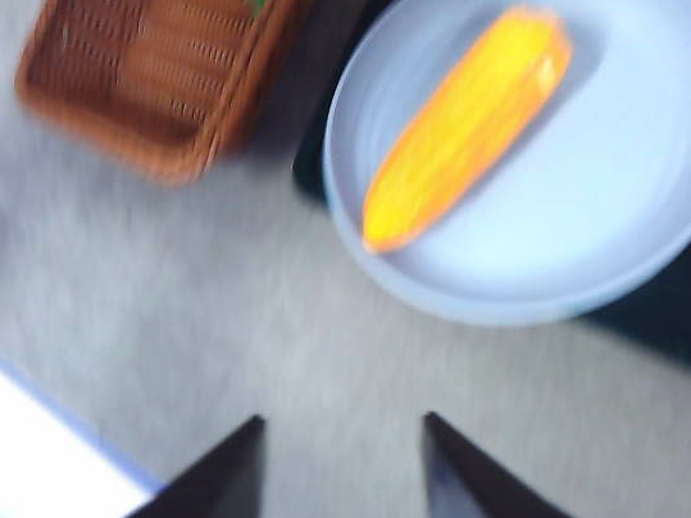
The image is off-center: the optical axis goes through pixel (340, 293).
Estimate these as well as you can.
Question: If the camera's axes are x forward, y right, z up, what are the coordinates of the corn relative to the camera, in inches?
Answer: [10.8, 2.3, 3.2]

